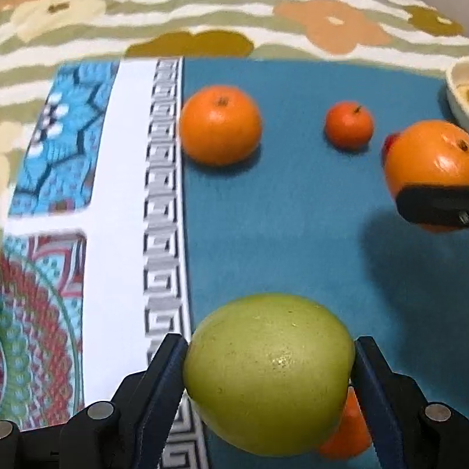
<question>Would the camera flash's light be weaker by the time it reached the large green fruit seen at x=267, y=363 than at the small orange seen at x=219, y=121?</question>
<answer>no</answer>
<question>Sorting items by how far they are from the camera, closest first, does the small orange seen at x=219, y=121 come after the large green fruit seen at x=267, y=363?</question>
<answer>yes</answer>
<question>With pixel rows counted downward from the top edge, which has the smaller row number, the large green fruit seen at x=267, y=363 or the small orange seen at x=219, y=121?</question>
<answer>the small orange</answer>
